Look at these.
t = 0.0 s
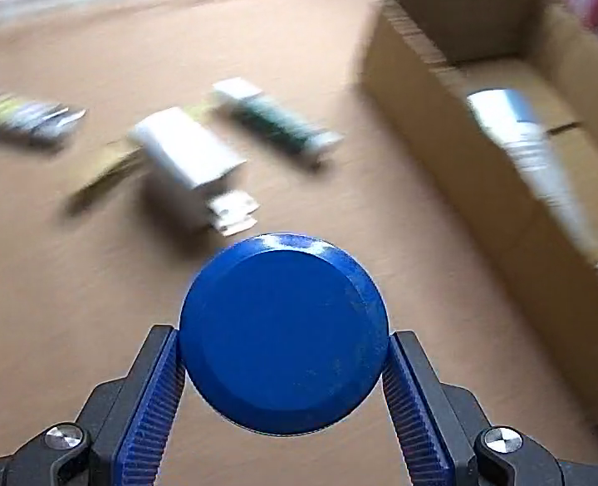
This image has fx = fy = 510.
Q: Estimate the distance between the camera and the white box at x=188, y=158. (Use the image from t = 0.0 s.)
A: around 21.7 centimeters
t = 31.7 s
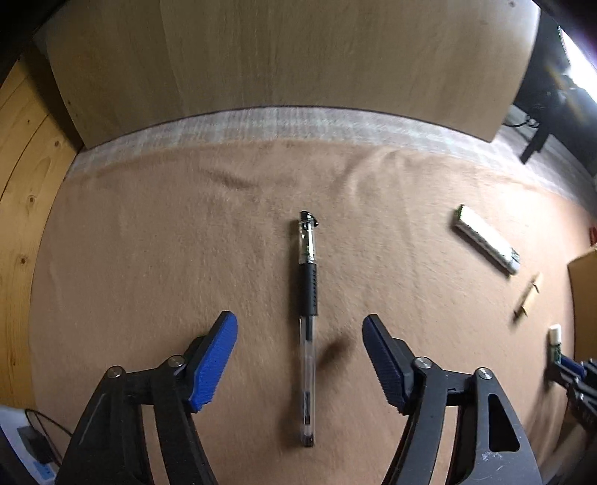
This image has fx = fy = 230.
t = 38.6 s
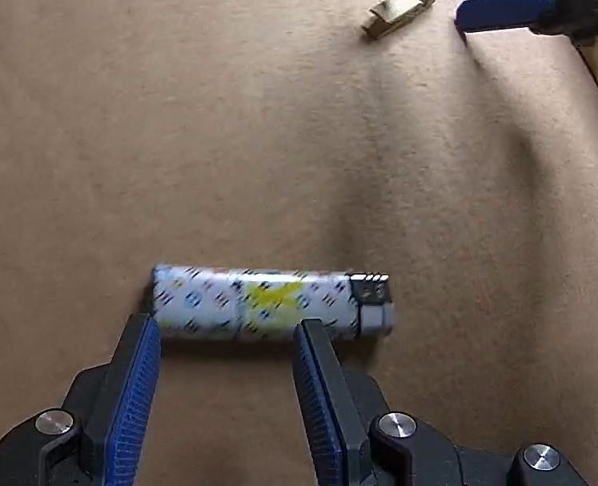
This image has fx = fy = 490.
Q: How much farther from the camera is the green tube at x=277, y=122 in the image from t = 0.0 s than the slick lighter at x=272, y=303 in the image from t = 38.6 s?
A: 11.3 centimeters
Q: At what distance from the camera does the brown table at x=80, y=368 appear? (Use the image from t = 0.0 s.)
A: around 19.3 centimeters
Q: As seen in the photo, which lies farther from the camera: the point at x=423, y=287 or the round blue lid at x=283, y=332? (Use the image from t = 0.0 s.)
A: the point at x=423, y=287
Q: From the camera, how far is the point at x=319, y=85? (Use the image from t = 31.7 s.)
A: around 15.8 centimeters
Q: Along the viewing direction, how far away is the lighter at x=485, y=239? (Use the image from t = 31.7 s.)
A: around 14.7 centimeters
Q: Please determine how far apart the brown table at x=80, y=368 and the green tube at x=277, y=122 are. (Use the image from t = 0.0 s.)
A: around 16.0 centimeters
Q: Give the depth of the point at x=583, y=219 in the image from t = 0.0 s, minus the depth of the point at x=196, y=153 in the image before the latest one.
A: 11.0 centimeters
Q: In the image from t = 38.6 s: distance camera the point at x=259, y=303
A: around 15.4 centimeters
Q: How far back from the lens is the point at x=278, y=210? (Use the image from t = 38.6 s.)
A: around 18.0 centimeters
